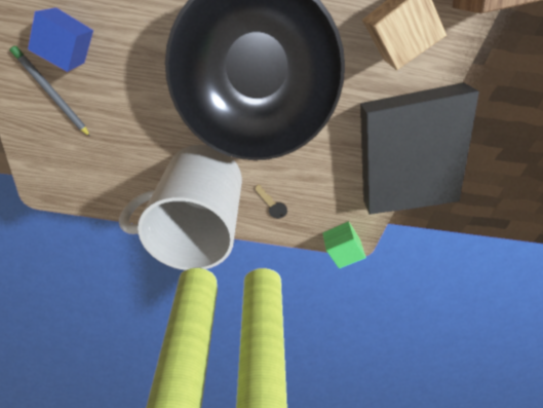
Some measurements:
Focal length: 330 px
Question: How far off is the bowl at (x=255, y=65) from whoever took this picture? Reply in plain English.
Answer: That's 314 mm.

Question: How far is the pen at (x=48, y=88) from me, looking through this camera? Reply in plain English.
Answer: Roughly 322 mm.

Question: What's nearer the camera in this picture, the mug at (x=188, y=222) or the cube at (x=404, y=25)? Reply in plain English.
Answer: I'd say the cube.

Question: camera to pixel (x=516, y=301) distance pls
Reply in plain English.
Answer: It's roughly 1775 mm from the lens.

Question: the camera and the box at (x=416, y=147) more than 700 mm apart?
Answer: nope

